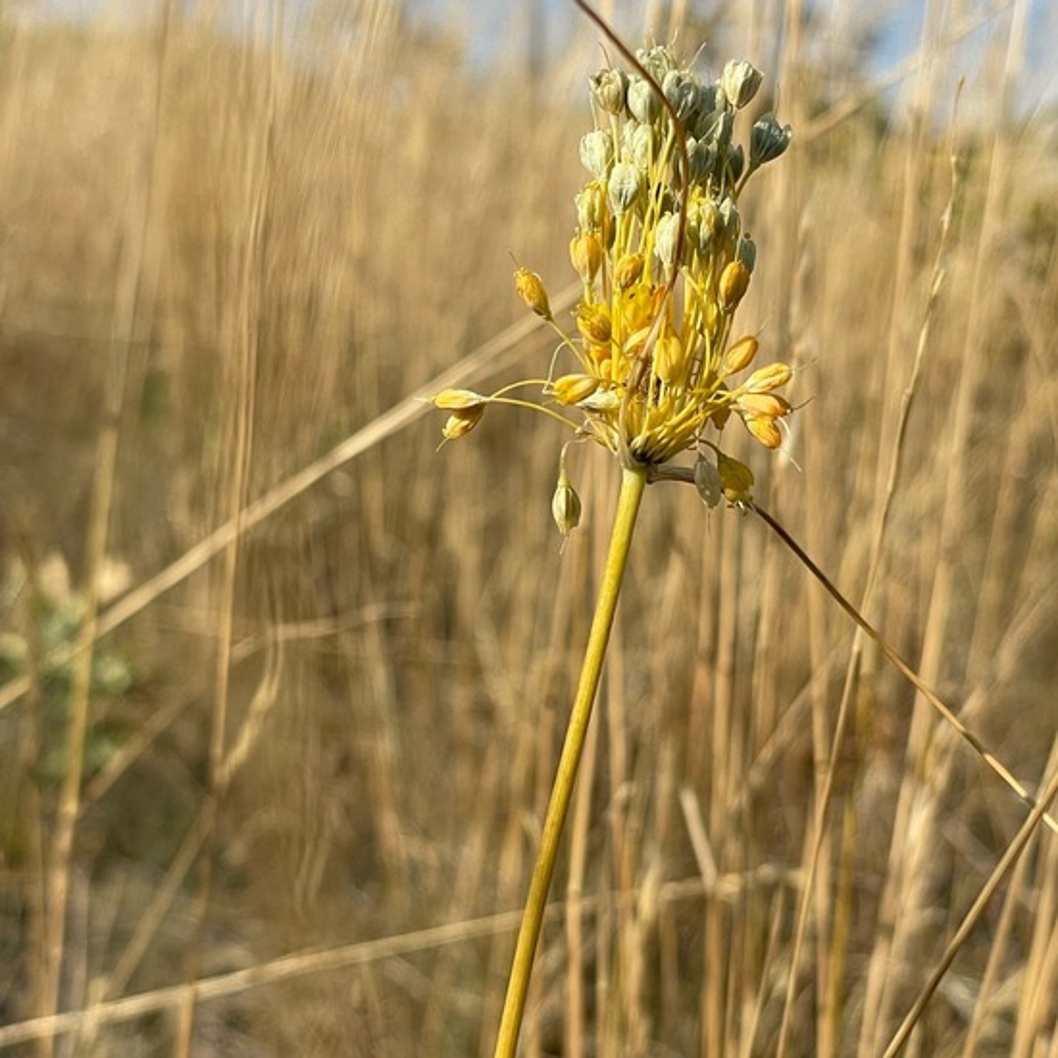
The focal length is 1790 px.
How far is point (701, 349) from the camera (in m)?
0.176
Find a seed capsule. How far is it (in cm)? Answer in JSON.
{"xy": [566, 503], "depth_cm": 18.2}
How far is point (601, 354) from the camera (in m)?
0.181
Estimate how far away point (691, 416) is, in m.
0.173
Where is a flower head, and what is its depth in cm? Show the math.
Position in the image: (664, 266)
Edges: (656, 462), (672, 54)
Span in pixels = √((672 − 656)² + (462 − 54)²) = 408 px
Real span ≈ 4.0 cm
Distance from the camera = focal length × real span / span in pixels = 1790 × 4.0 / 408 = 17.5 cm
